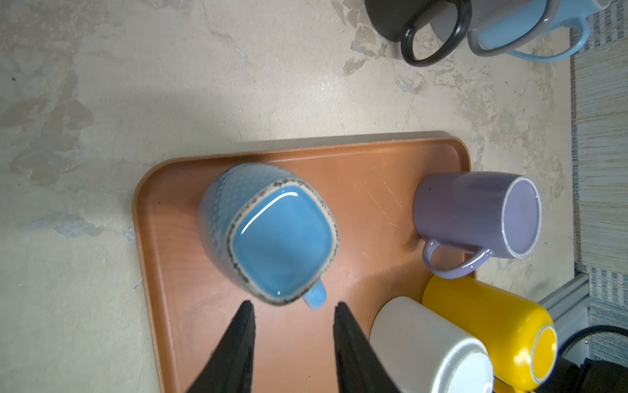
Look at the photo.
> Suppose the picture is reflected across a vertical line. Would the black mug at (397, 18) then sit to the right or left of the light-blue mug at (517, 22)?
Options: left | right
right
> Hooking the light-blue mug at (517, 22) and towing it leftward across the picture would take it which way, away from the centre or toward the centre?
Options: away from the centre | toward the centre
toward the centre
